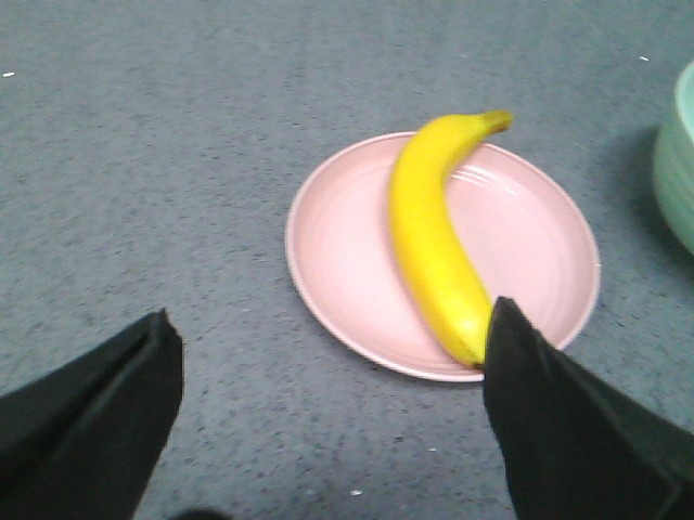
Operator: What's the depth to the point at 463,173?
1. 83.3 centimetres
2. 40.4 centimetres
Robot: 2
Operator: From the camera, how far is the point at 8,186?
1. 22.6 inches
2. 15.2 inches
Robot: 2
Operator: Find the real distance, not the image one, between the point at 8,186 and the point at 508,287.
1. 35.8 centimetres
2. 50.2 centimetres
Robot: 1
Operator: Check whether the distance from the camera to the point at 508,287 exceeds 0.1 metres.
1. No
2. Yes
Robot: 2
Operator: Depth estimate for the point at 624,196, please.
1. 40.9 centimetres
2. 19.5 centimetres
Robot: 1
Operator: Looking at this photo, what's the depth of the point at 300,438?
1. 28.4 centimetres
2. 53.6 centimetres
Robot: 1
